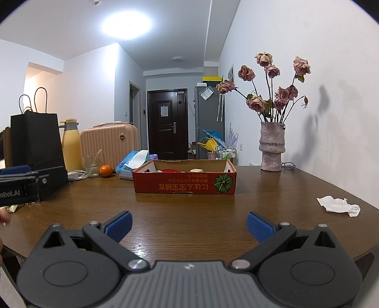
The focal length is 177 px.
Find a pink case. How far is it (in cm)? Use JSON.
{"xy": [110, 142], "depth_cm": 79.2}
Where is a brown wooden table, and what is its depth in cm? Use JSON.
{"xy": [189, 225], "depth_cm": 36.8}
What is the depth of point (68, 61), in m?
2.486
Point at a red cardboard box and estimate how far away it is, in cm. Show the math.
Location: (185, 186)
Edges: (132, 176), (236, 177)
Apparent size = √((236 - 132)² + (177 - 176)²) = 104 px
Physical size ≈ 32.8 cm
Distance from the camera = focal length × physical size / apparent size = 177 × 32.8 / 104 = 55.8 cm
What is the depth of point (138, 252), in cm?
27.5
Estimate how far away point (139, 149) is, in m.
0.930
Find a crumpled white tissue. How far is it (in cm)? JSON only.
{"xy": [338, 205], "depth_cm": 36.8}
